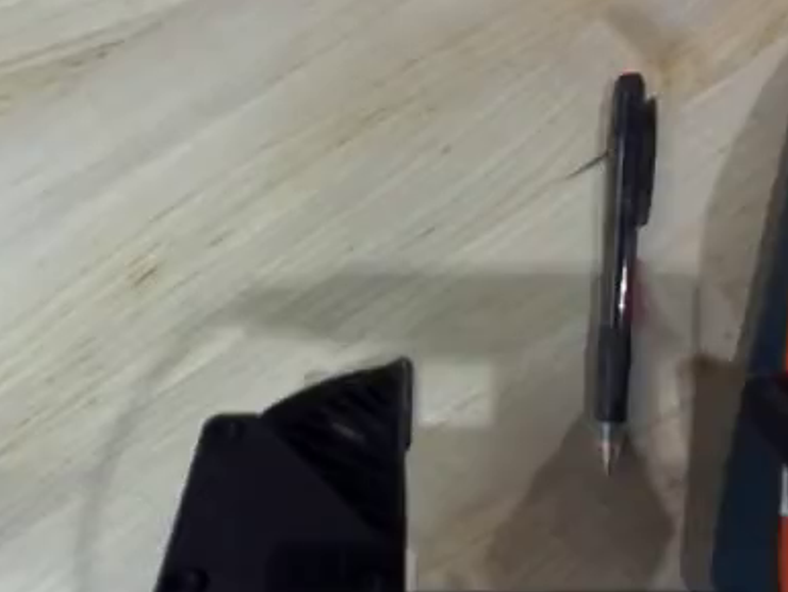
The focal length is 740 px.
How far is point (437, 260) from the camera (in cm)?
27.5
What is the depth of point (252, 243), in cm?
27.7
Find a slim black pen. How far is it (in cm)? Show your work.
Position in the image: (623, 268)
Edge pixels: (611, 466), (636, 73)
Span in pixels = sqrt((636 - 611)^2 + (466 - 73)^2) = 394 px
Actual span ≈ 14.3 cm
Distance = focal length * actual span / span in pixels = 740 * 14.3 / 394 = 26.9 cm
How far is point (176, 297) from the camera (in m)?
0.276
